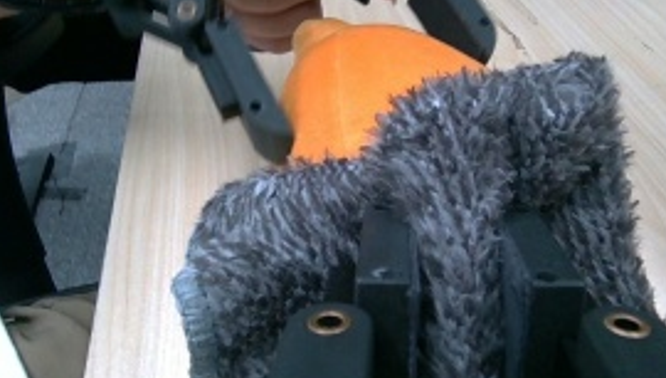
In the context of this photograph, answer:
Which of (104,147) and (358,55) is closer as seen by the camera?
(358,55)

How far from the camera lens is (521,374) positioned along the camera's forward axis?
0.231 ft

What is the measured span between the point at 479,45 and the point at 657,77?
0.228 metres

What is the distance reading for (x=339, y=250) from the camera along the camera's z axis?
8.5cm

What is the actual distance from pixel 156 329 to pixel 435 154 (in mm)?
189

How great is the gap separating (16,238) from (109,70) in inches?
37.43

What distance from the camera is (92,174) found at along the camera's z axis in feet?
4.586

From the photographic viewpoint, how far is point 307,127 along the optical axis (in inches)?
5.17

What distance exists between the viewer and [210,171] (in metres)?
0.306

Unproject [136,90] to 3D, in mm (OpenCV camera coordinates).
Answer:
(-130, -66, 378)

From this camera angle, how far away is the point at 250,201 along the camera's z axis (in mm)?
89

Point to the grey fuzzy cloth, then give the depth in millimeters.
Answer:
[450, 186], 81 millimeters

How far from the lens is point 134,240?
0.275m

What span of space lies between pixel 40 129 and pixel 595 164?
171.0cm

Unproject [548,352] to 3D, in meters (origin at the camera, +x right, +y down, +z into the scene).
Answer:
(0.029, 0.022, 0.069)

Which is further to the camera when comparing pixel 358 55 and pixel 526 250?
pixel 358 55

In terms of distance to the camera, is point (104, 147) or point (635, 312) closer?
point (635, 312)

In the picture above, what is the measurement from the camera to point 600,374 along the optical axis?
5.8cm
